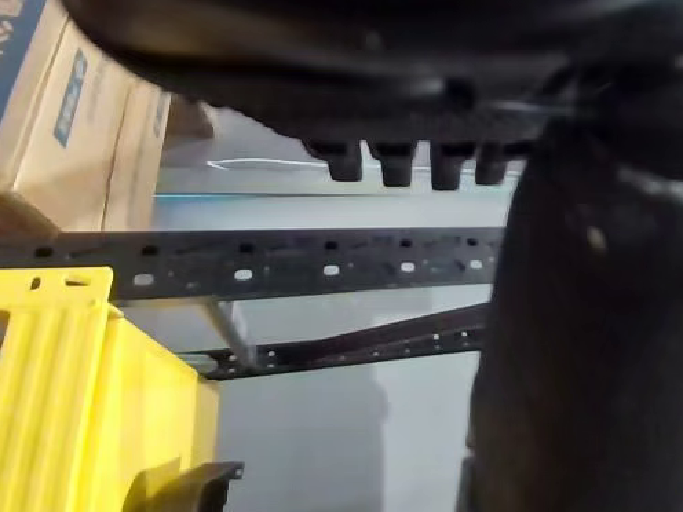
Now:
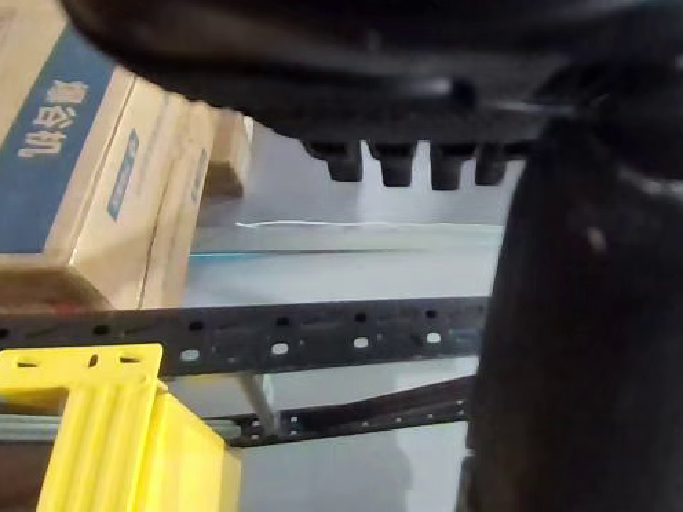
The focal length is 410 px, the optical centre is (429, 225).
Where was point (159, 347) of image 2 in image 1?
[108, 270]
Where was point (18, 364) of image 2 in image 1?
out of view
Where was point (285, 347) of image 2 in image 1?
[249, 273]
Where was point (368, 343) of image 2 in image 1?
[339, 271]
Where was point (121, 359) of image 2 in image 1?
[67, 282]
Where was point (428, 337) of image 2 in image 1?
[402, 266]
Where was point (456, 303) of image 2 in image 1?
[432, 232]
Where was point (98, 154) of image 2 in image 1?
[39, 71]
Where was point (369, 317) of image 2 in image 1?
[340, 245]
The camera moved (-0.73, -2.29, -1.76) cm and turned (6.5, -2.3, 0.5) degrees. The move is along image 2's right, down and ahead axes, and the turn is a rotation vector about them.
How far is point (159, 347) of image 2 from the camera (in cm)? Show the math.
In image 1: (108, 270)
Lens distortion: small
Corrected for the turn = (108, 270) rotated by (-6.5, 2.3, -0.5) degrees = (129, 319)
Shift in x = 129 - 159 = -30 px
Pixels from centre = 129 - 429 = -300 px
Depth = (focal length · move right - pixels from centre · move ahead) / shift = (410 · (-0.73) - (-300) · (-1.76)) / (-30) = (-299.3 - 528) / (-30) = -827.3 / (-30) = 27.6 cm
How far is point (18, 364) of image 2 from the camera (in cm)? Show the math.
In image 1: out of view, so can't triangulate
Depth ≈ 25.1 cm
